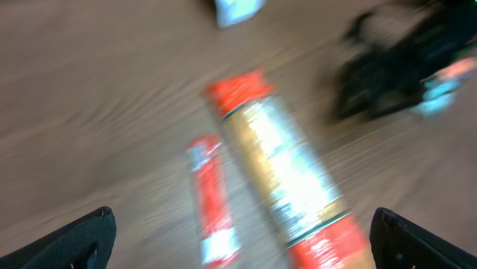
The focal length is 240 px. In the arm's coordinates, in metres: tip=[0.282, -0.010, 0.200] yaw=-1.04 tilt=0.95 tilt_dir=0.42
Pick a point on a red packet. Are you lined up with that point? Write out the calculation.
Red packet: pixel (219, 243)
Spot straight below the gripper: (210, 248)
Gap right in the image ≈ 0.009 m
Gap up in the image ≈ 0.005 m
Image right, in the arm's axes = (cos(yaw), sin(yaw)) = (cos(-1.04), sin(-1.04)) = (0.506, -0.862)
Image up, in the arm's axes = (-sin(yaw), cos(yaw)) = (0.862, 0.506)
Move = gap right · image right + gap up · image up = 0.009 · (0.506, -0.862) + 0.005 · (0.862, 0.506) = (0.009, -0.005) m
Target = tip + move = (0.282, -0.010) + (0.009, -0.005) = (0.291, -0.015) m
Distance to move = √(0.009² + (-0.005)²) = 0.010 m
Lined up (within 0.02 m)? 0.010 < 0.02, so yes
